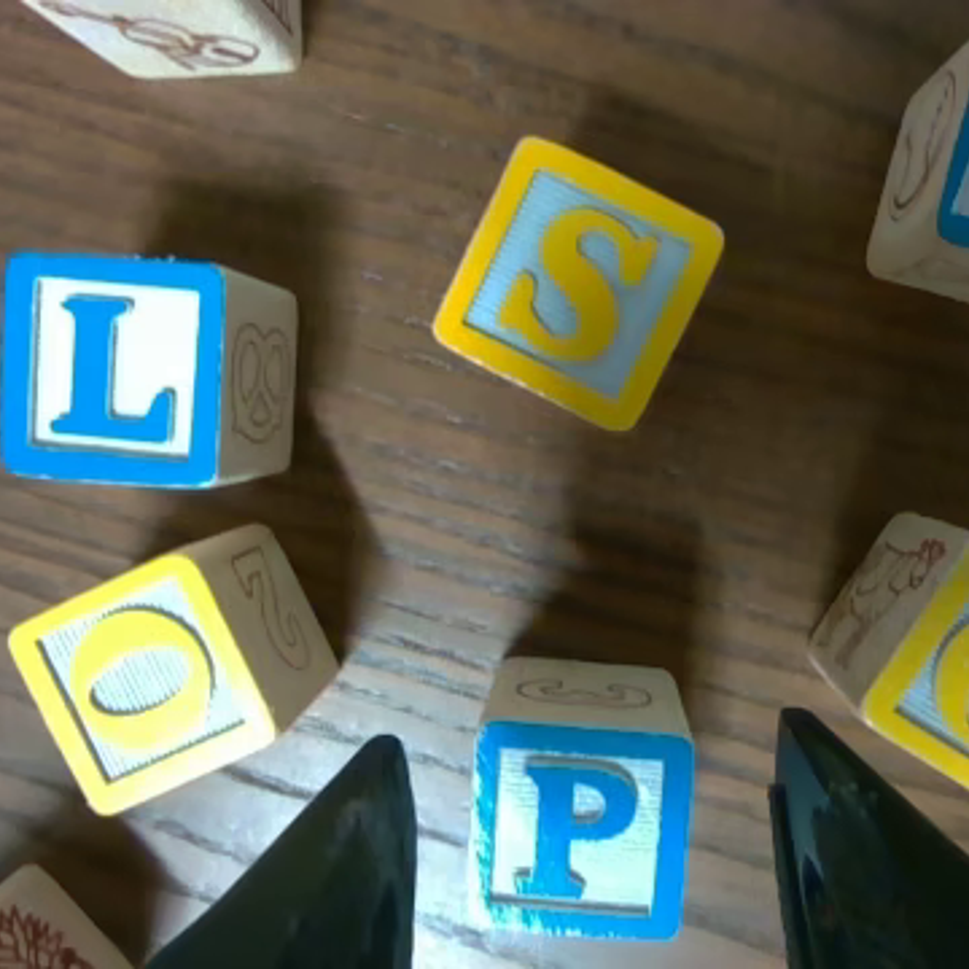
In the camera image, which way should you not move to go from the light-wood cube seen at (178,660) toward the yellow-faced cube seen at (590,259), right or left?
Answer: Left.
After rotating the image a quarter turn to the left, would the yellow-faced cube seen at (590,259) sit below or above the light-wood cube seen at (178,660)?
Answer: Above.
